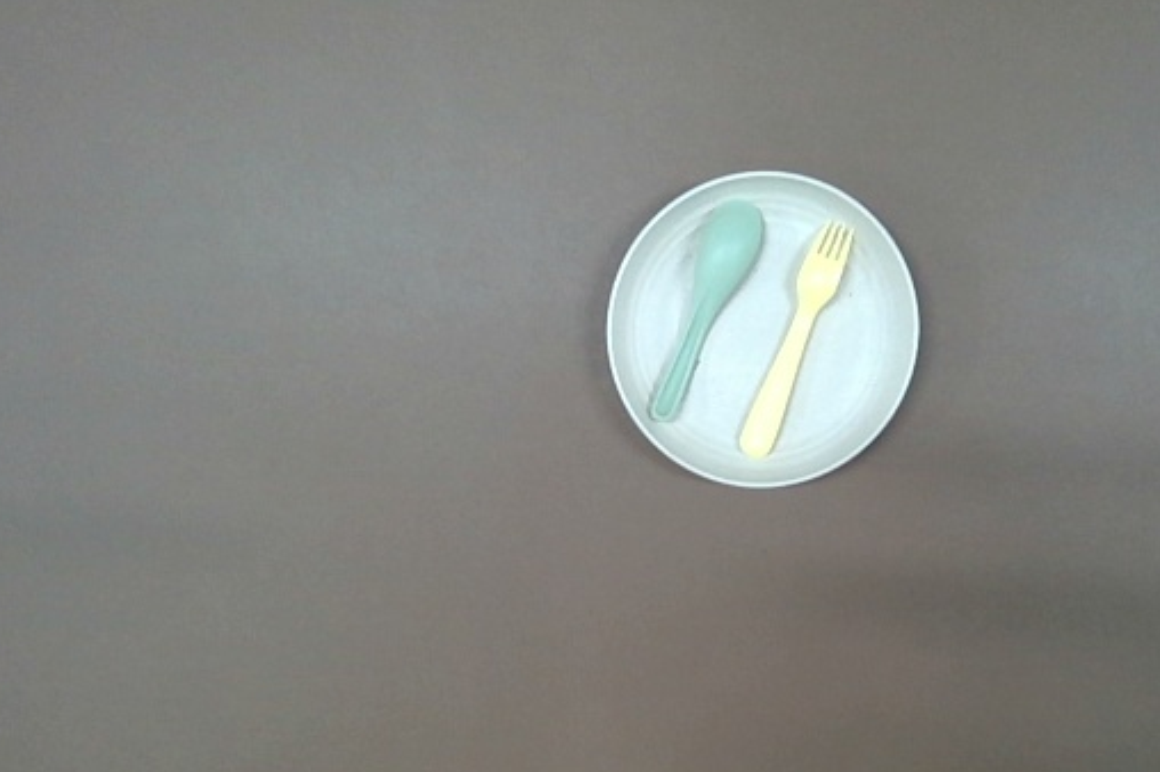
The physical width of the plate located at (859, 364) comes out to 20.0cm.
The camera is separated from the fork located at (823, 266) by 56.6cm.
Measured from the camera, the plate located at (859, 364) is 59.0cm away.
